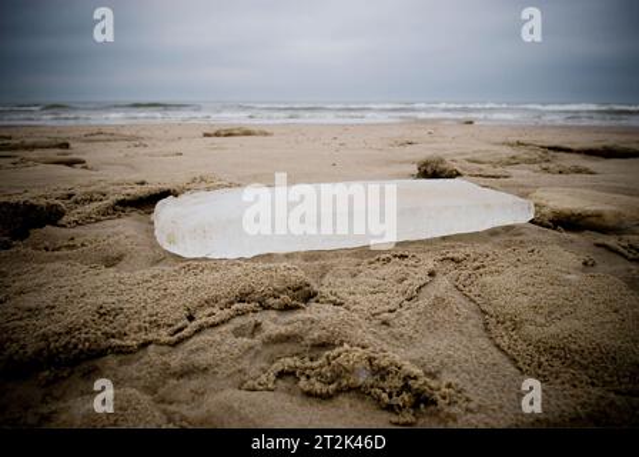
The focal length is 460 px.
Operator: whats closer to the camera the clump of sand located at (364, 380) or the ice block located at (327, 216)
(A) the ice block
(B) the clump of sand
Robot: (B) the clump of sand
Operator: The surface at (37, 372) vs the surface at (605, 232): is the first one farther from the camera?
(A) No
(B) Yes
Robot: (A) No
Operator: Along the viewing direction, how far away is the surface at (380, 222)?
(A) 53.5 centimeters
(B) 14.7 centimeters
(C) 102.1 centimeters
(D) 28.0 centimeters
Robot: (A) 53.5 centimeters
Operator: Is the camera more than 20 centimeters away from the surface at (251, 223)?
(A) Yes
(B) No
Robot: (A) Yes
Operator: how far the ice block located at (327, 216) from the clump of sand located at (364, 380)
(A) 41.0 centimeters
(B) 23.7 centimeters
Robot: (B) 23.7 centimeters
